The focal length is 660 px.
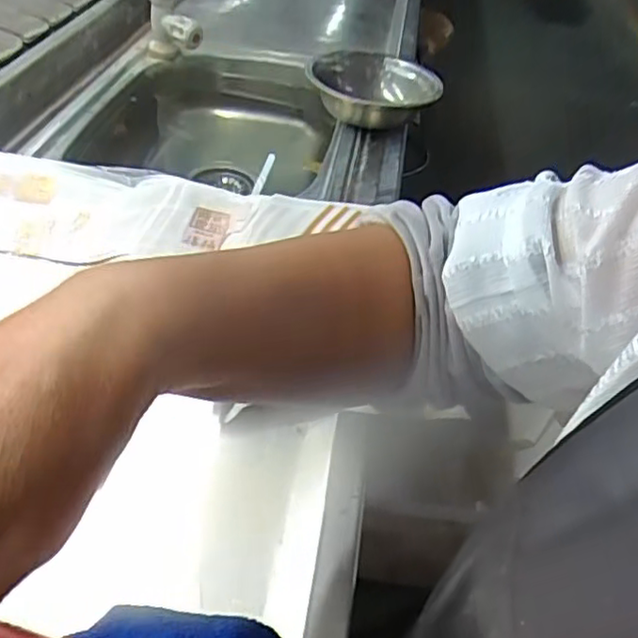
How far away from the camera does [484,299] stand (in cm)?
29.7

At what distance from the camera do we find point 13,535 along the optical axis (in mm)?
181

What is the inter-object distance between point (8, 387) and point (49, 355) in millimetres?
14

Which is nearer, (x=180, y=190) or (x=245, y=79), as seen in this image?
(x=180, y=190)

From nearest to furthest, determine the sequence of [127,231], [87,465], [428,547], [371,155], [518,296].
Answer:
[87,465] → [518,296] → [127,231] → [371,155] → [428,547]

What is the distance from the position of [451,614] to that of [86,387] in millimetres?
192

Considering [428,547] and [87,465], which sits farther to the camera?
[428,547]

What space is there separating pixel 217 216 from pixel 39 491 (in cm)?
44.9

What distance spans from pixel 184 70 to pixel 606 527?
0.948 metres

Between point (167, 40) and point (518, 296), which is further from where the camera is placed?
point (167, 40)

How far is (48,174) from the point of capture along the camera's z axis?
25.58 inches

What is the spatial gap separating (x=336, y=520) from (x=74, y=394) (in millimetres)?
244

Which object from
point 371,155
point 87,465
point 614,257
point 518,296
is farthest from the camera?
point 371,155

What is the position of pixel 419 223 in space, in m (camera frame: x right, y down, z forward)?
(0.050, -0.048, 0.329)

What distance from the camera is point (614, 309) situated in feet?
0.855

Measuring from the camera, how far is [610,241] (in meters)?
0.259

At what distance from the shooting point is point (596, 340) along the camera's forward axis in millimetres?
267

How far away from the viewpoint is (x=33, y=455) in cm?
17.6

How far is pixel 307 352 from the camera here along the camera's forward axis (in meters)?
0.276

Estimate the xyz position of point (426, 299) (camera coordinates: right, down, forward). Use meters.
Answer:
(0.051, -0.009, 0.315)

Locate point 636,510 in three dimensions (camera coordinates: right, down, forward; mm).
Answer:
(94, 57, 196)

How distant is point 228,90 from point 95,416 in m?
0.932

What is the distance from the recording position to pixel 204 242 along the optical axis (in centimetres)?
57.6
